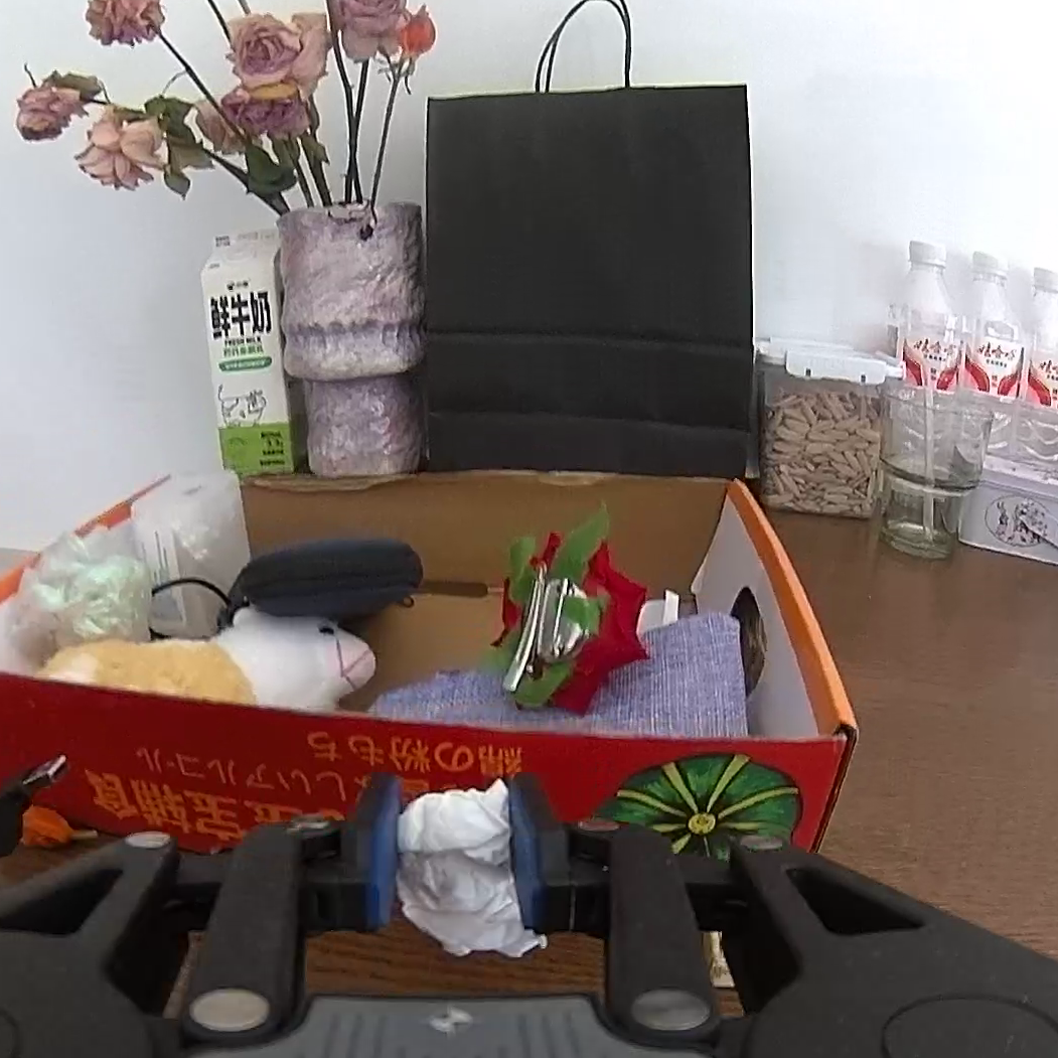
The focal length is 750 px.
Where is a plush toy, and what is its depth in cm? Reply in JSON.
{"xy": [270, 660], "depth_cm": 27.7}
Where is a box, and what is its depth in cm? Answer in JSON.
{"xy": [191, 769], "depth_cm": 21.9}
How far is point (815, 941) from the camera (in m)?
0.063
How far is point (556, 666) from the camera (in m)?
0.249
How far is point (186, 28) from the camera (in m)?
0.592
